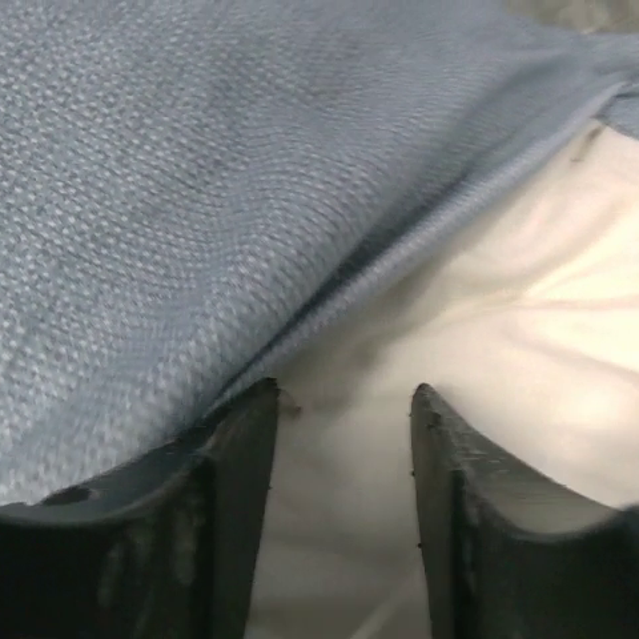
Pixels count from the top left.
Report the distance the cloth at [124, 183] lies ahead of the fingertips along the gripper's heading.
About 2.5 centimeters
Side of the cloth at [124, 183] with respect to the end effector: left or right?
Left
